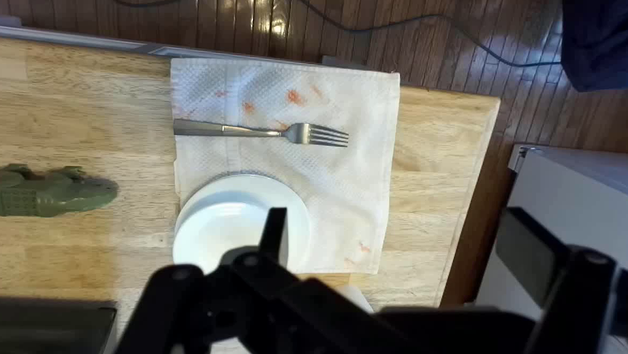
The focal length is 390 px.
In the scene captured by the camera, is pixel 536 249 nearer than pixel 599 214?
Yes

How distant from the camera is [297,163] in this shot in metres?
0.50

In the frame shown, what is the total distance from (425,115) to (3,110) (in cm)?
48.9

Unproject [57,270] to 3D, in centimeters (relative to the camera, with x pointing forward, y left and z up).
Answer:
(50.9, 32.8, -12.0)

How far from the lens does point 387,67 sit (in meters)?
1.45

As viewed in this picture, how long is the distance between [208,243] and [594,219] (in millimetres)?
1324

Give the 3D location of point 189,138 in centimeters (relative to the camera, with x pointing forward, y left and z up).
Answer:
(46.6, 14.7, 4.5)

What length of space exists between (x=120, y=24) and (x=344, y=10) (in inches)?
28.56

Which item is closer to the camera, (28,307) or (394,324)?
(394,324)

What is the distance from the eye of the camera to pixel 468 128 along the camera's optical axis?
1.740 feet

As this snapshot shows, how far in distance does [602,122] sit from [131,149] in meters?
1.95

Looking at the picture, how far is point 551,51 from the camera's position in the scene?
5.003 feet

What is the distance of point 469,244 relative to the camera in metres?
1.83

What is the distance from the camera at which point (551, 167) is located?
4.815 ft

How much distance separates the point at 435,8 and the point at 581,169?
792 mm

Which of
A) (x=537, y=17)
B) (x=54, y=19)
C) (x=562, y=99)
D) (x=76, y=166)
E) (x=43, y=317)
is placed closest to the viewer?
(x=76, y=166)

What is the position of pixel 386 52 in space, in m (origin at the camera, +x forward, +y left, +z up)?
(1.424, -0.267, 0.454)

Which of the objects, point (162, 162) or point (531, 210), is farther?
point (531, 210)

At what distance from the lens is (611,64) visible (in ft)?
3.55

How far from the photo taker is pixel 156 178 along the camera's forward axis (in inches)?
18.91

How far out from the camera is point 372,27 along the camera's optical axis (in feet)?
4.52

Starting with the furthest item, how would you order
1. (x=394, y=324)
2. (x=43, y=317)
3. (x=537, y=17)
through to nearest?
(x=537, y=17) > (x=43, y=317) > (x=394, y=324)

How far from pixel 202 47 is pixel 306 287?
1354 millimetres
